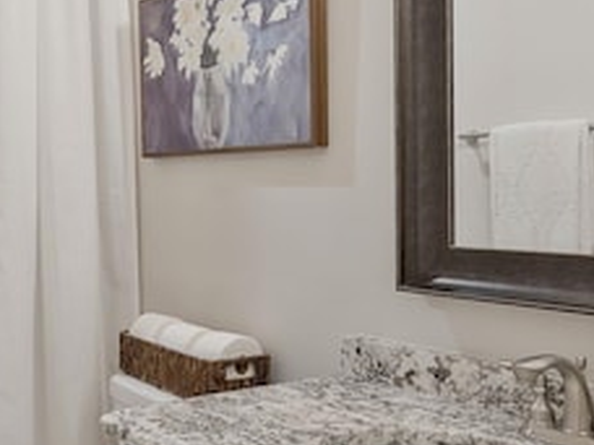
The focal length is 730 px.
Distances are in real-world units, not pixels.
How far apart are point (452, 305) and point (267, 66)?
645mm

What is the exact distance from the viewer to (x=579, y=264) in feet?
4.08

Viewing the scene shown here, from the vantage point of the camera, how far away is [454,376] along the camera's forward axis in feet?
4.48

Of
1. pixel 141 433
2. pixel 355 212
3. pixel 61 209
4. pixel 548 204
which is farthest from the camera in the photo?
pixel 61 209

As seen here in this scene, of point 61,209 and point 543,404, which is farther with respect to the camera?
point 61,209

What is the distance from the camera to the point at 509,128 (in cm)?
132

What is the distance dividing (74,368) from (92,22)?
98 centimetres

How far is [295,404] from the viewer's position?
1284 millimetres

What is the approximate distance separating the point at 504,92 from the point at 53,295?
1192 mm

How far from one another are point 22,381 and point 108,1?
1.09m

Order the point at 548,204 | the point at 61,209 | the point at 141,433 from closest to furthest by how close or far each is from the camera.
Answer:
1. the point at 141,433
2. the point at 548,204
3. the point at 61,209

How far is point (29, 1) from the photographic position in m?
1.82

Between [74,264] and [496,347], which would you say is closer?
[496,347]

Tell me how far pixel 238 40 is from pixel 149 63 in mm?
361

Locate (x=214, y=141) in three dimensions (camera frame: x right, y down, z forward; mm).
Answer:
(-208, -198, 1798)

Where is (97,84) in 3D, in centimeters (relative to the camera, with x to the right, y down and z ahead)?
(-57, -40, 203)

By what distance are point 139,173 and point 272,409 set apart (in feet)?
3.43

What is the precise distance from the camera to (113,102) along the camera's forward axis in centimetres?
202

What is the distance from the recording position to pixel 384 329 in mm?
1507

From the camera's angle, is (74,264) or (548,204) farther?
(74,264)

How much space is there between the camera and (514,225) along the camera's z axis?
4.30ft

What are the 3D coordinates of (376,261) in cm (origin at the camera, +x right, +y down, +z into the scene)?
(14, 7, 151)

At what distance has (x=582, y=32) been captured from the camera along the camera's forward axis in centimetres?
124
